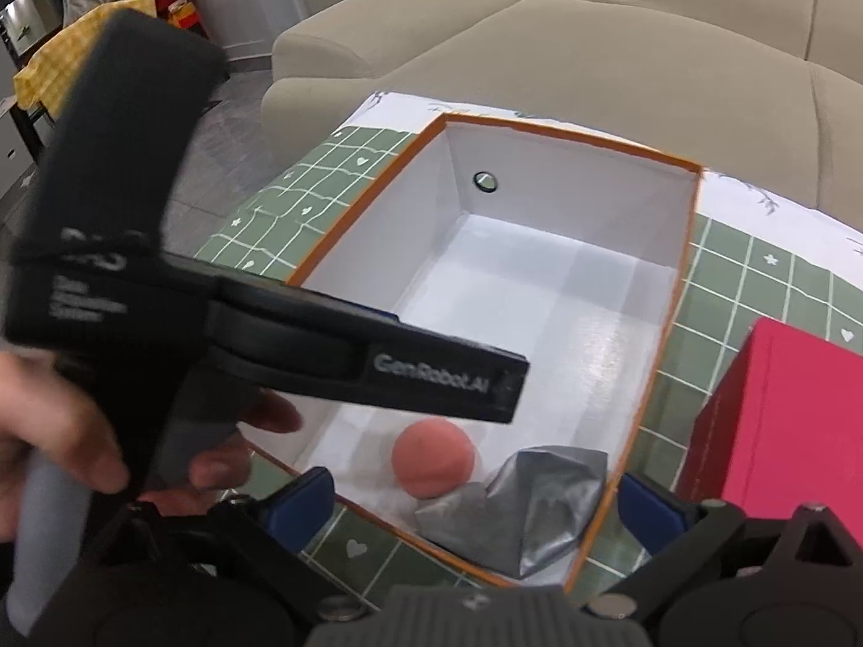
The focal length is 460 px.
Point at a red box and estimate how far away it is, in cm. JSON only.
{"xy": [805, 421], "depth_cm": 17.6}
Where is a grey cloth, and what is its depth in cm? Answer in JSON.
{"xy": [513, 524], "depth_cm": 24.0}
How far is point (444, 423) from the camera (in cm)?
29.4
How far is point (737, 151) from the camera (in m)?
0.476
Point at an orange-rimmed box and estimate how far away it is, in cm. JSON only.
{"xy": [561, 267], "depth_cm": 38.5}
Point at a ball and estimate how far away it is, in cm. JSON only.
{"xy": [434, 455], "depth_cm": 27.8}
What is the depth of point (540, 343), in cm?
35.1
